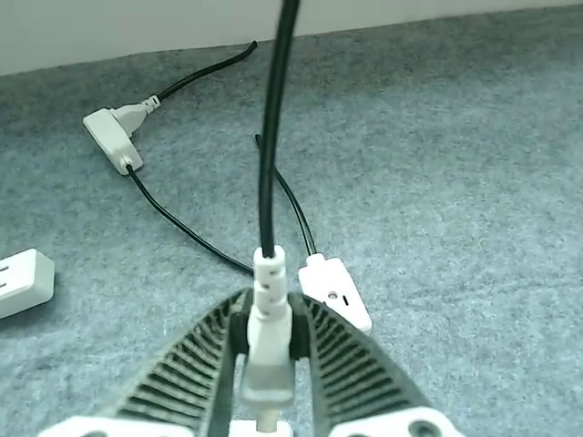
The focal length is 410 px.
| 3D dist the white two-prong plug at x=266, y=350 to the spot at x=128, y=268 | 7 inches |
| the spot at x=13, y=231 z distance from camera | 11 inches |
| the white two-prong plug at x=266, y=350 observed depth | 4 inches |
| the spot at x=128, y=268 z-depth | 10 inches |
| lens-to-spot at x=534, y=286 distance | 10 inches |
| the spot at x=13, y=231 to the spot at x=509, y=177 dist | 14 inches |
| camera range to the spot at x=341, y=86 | 15 inches |
